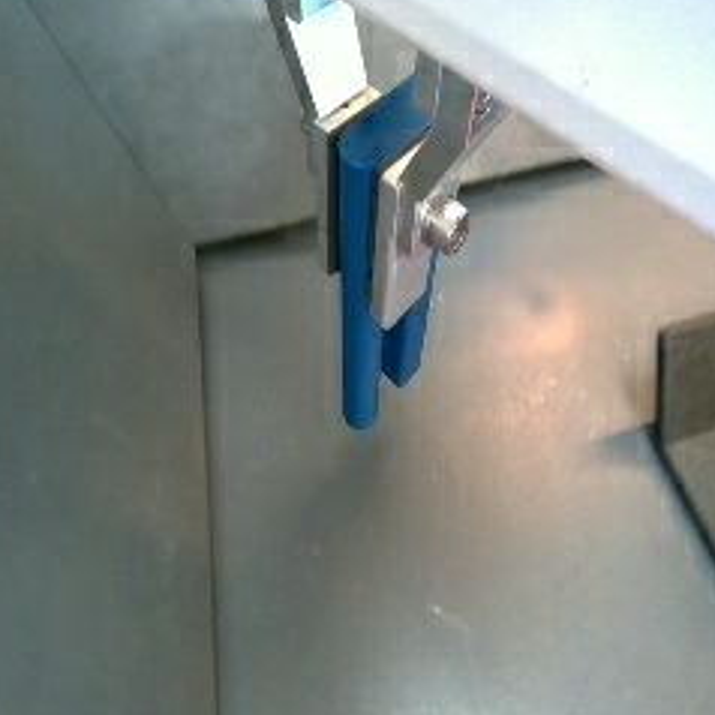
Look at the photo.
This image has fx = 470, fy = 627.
please estimate depth for the surface at (707, 470)
Reply in plain English. The surface at (707, 470) sits about 212 millimetres away.
Depth comparison between the surface at (515, 313) and the surface at (686, 416): which is farther? Reply in plain English. Farther: the surface at (515, 313)
Under 100 millimetres from the camera, the surface at (352, 434)? Yes or no? no
Please report the distance between the lens and the surface at (190, 497). Reply in plain English. About 194 millimetres from the camera.
Is the surface at (683, 545) more than 300 millimetres from where the picture was taken? Yes or no? no
What is the depth value of the surface at (19, 581)? Reply in plain English. Roughly 133 millimetres.
